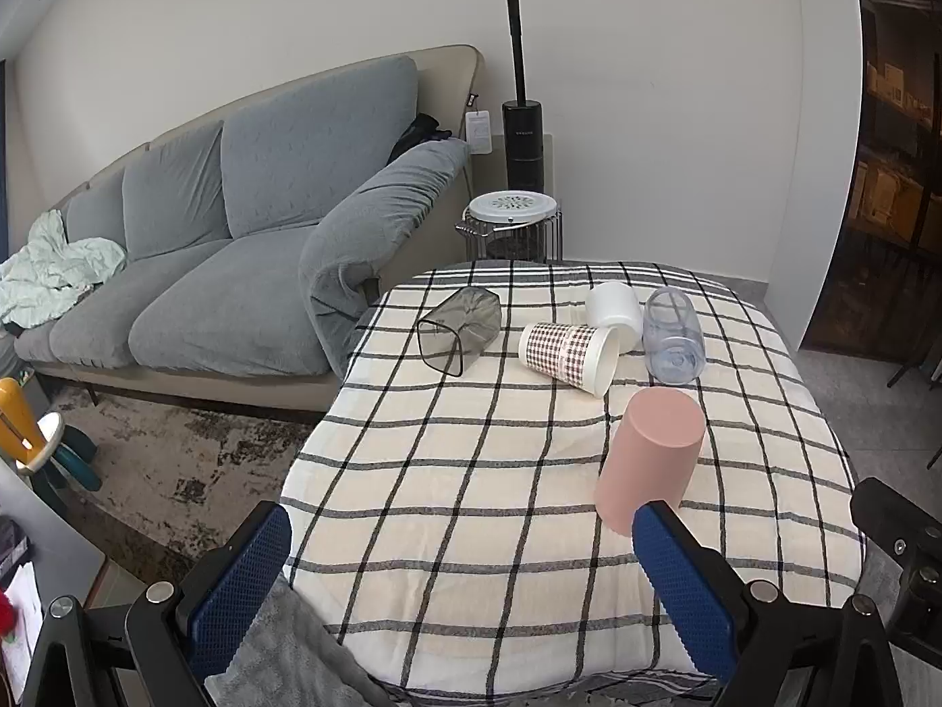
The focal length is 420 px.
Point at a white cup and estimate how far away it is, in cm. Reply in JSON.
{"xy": [615, 310], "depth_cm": 43.5}
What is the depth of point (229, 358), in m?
0.806
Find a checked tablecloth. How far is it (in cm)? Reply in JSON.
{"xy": [466, 468], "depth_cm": 37.1}
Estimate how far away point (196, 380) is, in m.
0.942
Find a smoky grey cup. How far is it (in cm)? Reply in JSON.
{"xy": [459, 330], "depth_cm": 42.2}
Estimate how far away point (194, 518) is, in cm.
88.4
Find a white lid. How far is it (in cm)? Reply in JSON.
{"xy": [513, 205], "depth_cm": 76.8}
